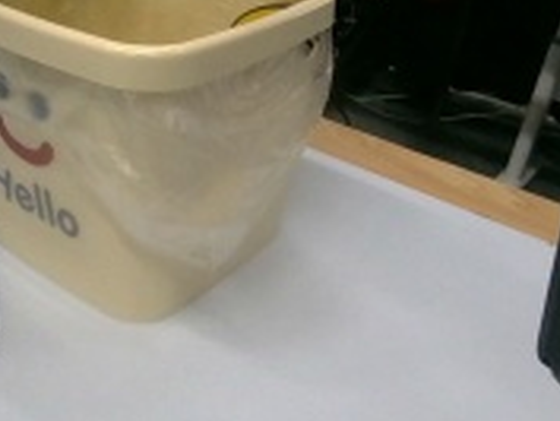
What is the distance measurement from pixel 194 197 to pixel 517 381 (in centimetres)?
18.5

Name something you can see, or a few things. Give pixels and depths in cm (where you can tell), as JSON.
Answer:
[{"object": "clear plastic liner", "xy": [226, 169]}, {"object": "bin", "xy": [140, 118], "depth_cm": 27.9}]

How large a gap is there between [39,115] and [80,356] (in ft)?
0.383

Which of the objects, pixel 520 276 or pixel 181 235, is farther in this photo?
pixel 520 276

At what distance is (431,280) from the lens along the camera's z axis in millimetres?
419

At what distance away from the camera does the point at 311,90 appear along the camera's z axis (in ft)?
1.174

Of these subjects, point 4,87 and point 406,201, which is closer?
point 4,87

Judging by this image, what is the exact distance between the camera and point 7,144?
1.093ft

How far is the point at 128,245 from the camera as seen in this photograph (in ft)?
1.053

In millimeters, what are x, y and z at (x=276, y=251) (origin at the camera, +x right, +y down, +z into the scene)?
(-3, 25, 422)

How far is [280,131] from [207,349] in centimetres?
11.4

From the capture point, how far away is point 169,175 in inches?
11.69

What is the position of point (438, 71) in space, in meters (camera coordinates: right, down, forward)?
(0.482, -0.432, 2.204)

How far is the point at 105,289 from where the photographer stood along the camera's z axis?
0.343m

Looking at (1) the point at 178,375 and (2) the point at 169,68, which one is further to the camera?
(1) the point at 178,375

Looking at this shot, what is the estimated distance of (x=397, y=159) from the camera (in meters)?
0.591

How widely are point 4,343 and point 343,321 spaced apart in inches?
6.93

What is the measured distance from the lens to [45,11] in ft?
1.232
